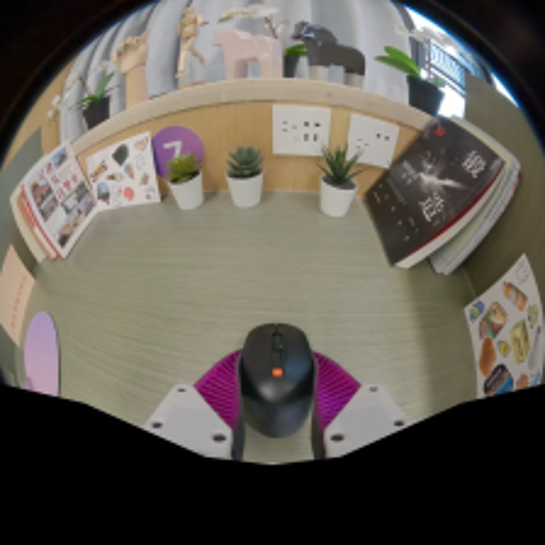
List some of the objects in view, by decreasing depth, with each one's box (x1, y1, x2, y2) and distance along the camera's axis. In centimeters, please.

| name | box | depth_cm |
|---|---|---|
| sticker sheet | [88, 134, 161, 209] | 32.1 |
| small potted succulent | [319, 144, 363, 217] | 30.8 |
| small potted succulent | [168, 153, 204, 209] | 30.4 |
| small potted succulent | [226, 146, 263, 207] | 30.2 |
| purple round disc | [153, 127, 204, 178] | 29.3 |
| white wall socket | [272, 105, 331, 156] | 27.4 |
| white wall socket | [348, 114, 399, 168] | 26.8 |

